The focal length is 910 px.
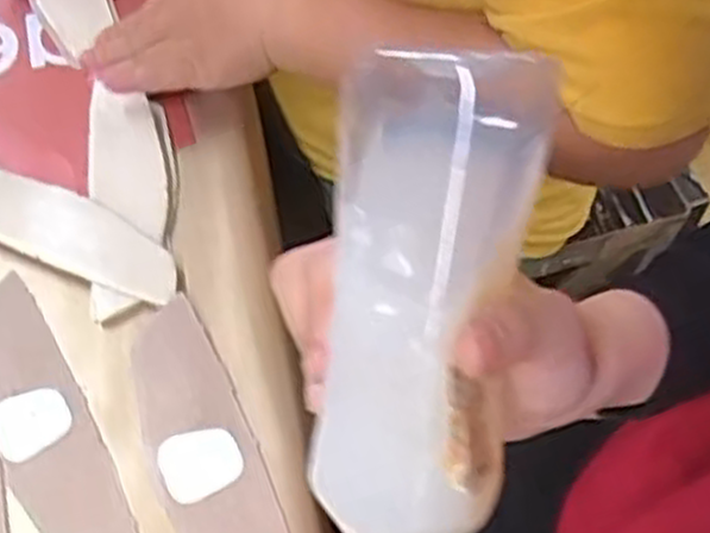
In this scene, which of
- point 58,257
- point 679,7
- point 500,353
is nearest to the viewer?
point 500,353

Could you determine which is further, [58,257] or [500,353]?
[58,257]

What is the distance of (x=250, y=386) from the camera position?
0.46 meters

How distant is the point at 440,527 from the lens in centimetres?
25.4

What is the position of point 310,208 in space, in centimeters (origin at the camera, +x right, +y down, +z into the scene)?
(-4.0, -4.8, 78.8)

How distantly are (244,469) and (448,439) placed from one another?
0.21m

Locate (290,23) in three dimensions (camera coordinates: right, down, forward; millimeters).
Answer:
(-39, -137, 529)

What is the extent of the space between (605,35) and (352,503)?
0.878 ft

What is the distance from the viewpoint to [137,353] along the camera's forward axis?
467 mm

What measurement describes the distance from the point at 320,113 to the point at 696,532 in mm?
355

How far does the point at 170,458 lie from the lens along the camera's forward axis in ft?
1.43

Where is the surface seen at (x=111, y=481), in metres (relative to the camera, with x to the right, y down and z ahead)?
(-0.119, 0.105, 0.429)

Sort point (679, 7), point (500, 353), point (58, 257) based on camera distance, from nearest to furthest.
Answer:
point (500, 353), point (679, 7), point (58, 257)

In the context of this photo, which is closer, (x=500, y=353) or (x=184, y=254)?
(x=500, y=353)

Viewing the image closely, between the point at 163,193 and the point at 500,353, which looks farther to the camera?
the point at 163,193

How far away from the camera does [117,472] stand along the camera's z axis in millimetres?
431

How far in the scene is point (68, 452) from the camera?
434 millimetres

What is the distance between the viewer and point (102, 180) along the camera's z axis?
51.1 centimetres

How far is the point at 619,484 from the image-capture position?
1.523ft

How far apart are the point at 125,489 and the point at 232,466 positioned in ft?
0.17

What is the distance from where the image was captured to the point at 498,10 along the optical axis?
46.1 cm

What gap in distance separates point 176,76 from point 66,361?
0.18m

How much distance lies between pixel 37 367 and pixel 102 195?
10.8 cm
